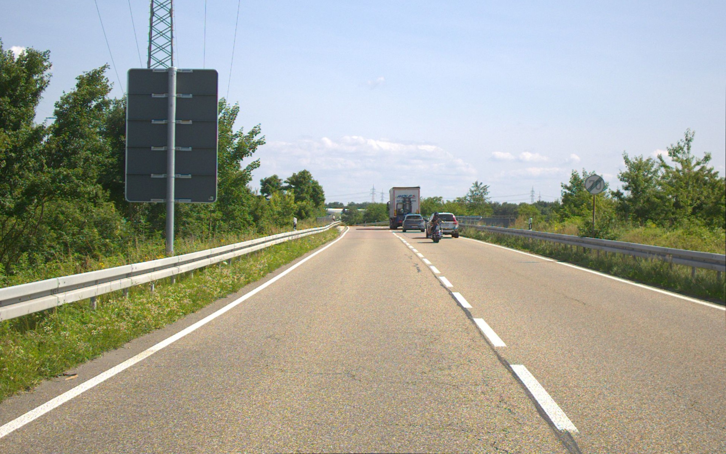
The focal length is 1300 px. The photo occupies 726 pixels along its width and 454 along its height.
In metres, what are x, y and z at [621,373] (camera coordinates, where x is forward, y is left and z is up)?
(12.35, -2.49, -1.43)

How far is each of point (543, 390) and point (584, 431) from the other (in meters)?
2.09

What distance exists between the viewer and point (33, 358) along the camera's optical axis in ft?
36.2

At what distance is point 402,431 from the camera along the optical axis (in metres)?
9.00

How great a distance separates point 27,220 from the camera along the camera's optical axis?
44428 millimetres

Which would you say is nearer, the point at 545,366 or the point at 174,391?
the point at 174,391

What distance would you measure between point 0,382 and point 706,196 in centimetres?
5159

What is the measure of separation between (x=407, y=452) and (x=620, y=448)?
139cm

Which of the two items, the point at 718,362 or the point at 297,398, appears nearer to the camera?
the point at 297,398

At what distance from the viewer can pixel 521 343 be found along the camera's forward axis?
15143mm

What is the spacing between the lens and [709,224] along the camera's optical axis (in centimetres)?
4825

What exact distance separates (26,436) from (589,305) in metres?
14.0

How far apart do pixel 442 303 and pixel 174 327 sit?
6097mm

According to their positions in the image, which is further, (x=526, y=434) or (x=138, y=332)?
(x=138, y=332)

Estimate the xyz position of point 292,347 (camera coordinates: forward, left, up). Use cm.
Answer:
(1451, 76, -140)

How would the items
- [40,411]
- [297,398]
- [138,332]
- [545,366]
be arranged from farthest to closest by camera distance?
[138,332] → [545,366] → [297,398] → [40,411]

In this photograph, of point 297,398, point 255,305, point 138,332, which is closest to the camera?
point 297,398

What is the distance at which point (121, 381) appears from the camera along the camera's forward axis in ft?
37.6

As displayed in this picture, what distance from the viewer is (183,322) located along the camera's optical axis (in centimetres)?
1748

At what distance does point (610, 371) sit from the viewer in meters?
12.5

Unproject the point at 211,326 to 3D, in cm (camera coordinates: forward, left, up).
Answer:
(1701, 196, -136)

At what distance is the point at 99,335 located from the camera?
532 inches

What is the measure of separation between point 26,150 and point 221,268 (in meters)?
14.2
